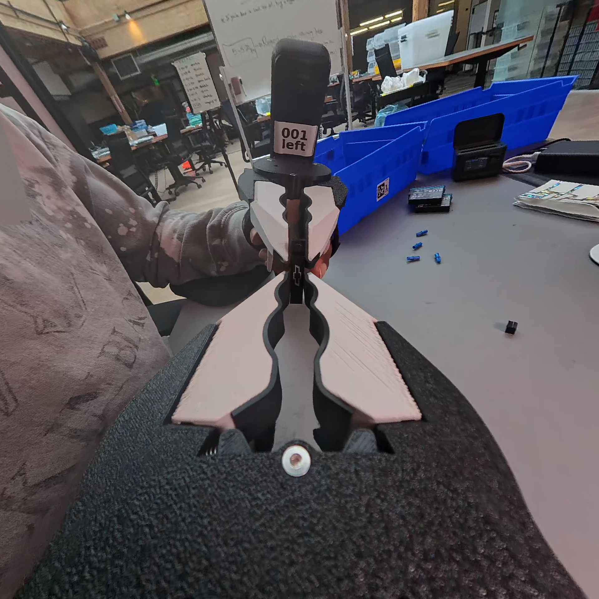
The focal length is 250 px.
Can you tell how far the spot at pixel 503,278 is from the camera?
Options: 10.7 in | 5.1 in
Answer: 10.7 in
Check which of the spot at pixel 547,438 and the spot at pixel 342,12 is farther from the camera.
Options: the spot at pixel 547,438 | the spot at pixel 342,12
Answer: the spot at pixel 342,12
Tell me how far into the scene the spot at pixel 358,147 sits, measured from the camera.
Options: 23.3 in | 48.0 in | 98.8 in | 11.3 in
Answer: 23.3 in
